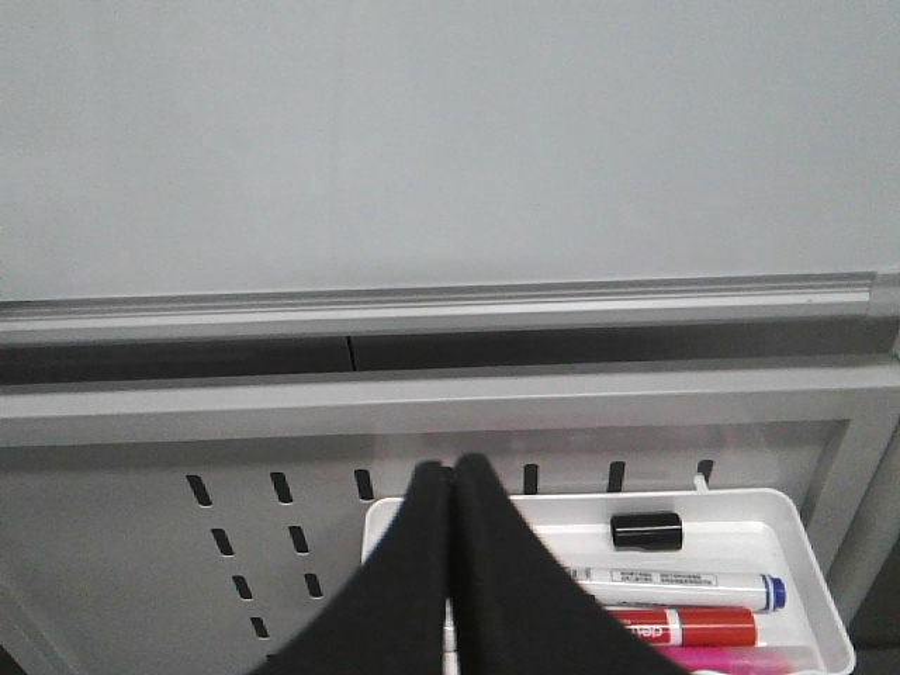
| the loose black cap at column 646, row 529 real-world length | 3.3 cm |
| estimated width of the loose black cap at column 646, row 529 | 1.8 cm |
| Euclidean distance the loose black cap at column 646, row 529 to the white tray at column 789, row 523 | 6.3 cm |
